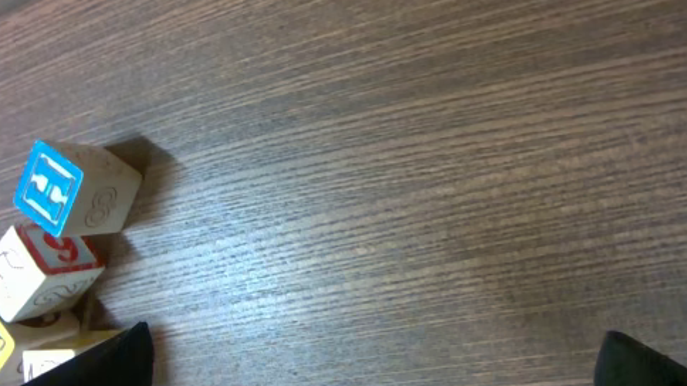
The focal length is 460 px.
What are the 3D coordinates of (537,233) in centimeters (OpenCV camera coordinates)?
(6.5, 1.4, 15.0)

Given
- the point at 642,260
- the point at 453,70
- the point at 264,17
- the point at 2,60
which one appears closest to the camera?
the point at 642,260

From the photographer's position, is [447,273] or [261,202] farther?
[261,202]

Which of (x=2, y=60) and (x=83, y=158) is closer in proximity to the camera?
(x=83, y=158)

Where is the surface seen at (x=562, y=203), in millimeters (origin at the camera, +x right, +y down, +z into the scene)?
(73, 4, 147)

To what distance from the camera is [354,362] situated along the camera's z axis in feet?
0.570

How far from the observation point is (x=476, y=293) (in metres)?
0.158

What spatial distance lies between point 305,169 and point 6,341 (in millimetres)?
142

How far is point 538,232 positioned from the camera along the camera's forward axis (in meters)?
0.150

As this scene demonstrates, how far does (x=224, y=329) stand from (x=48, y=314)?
85mm

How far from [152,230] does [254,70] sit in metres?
0.084

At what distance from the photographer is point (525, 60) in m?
0.152

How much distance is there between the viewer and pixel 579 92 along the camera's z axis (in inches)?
5.74

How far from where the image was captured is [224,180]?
195 millimetres

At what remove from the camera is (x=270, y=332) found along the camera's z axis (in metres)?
0.187

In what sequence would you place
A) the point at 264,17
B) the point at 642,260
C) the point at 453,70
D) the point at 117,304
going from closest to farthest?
1. the point at 642,260
2. the point at 453,70
3. the point at 264,17
4. the point at 117,304

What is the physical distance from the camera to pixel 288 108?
18.4 centimetres

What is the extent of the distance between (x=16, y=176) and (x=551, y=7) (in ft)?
0.840

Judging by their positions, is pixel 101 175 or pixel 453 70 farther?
pixel 101 175

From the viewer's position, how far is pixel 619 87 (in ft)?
0.464

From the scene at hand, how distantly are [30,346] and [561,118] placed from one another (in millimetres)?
227

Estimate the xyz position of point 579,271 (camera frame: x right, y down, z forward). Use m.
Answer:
(0.077, 0.026, 0.146)

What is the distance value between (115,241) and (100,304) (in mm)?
30
